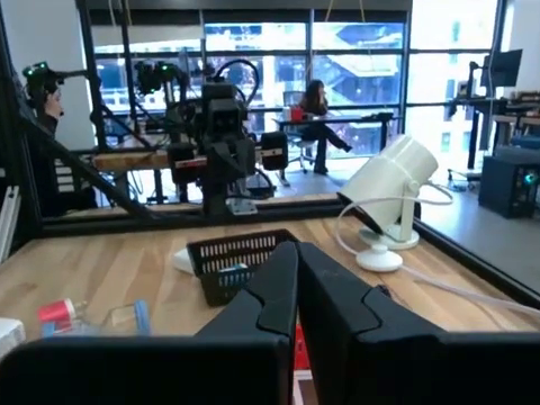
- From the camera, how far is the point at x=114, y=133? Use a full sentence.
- The point at x=114, y=133 lies at roughly 82.3 inches from the camera.
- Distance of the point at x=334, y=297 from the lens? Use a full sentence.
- The point at x=334, y=297 is at a depth of 2.8 inches.
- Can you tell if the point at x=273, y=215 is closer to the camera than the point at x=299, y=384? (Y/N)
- N
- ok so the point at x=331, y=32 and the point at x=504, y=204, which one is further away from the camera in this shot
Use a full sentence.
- Out of the point at x=331, y=32 and the point at x=504, y=204, the one further from the camera is the point at x=331, y=32.
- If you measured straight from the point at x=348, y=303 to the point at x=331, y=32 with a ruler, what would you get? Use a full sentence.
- The point at x=331, y=32 lies at a distance from the point at x=348, y=303 of about 179.6 inches.
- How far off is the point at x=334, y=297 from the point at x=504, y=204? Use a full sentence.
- The point at x=334, y=297 lies at a distance from the point at x=504, y=204 of about 142.5 inches.
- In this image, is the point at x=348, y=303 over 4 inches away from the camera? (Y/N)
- N
